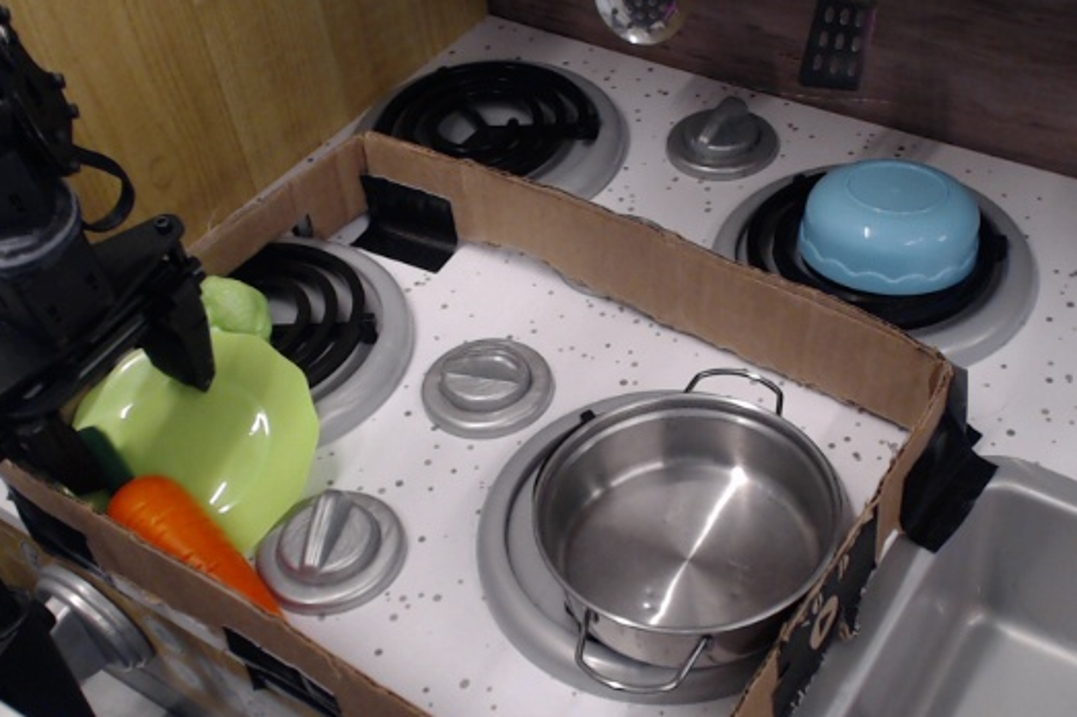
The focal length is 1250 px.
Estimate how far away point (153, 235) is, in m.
0.437
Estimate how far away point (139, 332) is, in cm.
44.4
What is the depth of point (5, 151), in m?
0.348
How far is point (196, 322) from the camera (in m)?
0.454
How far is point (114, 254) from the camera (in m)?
0.432
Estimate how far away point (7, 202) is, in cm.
36.2
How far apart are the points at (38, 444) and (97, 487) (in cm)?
4.2
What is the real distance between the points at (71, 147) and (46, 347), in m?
0.068
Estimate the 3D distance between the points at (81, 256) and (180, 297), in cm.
4.9
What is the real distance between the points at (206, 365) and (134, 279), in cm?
5.5
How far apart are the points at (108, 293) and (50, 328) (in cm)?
2.3
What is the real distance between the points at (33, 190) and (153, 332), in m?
0.106
